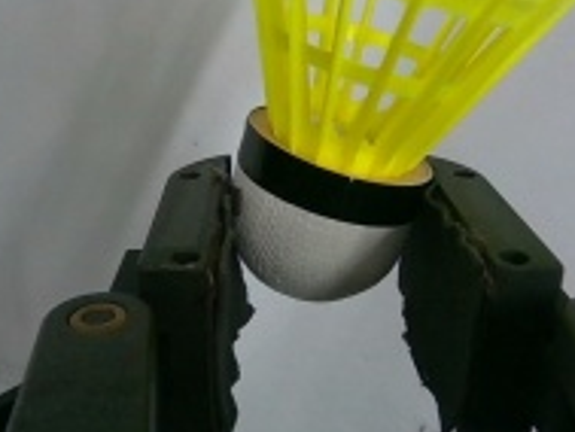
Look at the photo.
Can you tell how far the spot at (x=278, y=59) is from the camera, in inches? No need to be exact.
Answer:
About 3 in.
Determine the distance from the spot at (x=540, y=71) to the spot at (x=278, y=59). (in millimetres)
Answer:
About 149 mm.
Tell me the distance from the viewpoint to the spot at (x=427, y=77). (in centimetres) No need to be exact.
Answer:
About 8 cm.
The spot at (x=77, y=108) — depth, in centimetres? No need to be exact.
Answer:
About 18 cm.
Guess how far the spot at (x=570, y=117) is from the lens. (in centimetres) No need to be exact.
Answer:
About 21 cm.
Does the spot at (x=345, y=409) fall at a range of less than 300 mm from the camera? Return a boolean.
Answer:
True
